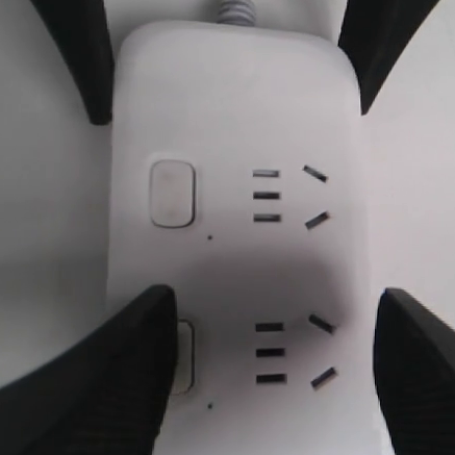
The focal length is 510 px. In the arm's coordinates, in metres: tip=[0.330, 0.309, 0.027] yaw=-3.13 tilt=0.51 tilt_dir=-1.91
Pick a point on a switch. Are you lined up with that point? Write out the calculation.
Switch: at (172, 177)
Going straight down, the gripper lands at: (266, 345)
Error right in the image: about -0.026 m
Error up in the image: about 0.042 m
Image right, in the arm's axes = (cos(yaw), sin(yaw)) = (cos(-3.13), sin(-3.13)) = (-1.000, -0.012)
Image up, in the arm's axes = (-sin(yaw), cos(yaw)) = (0.012, -1.000)
Move = error right * image right + error up * image up = -0.026 * (-1.000, -0.012) + 0.042 * (0.012, -1.000) = (0.027, -0.042) m
Goal = tip + move = (0.330, 0.309) + (0.027, -0.042) = (0.357, 0.267) m
Distance to move = sqrt(0.027^2 + (-0.042)^2) = 0.050 m
Lined up (within 0.02 m)? 0.050 >= 0.02, so no
